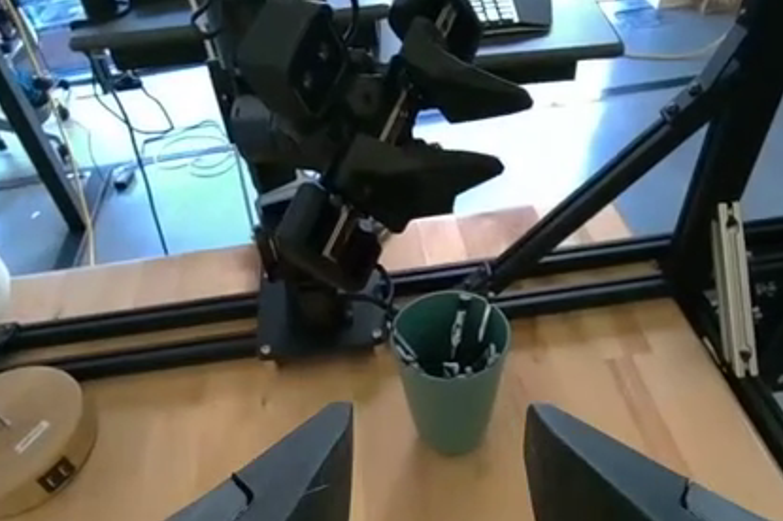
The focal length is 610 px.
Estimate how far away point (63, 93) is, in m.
2.136
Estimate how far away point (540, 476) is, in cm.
9.6
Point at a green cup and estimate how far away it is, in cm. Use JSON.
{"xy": [448, 401], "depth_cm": 44.1}
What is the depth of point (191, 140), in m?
2.538
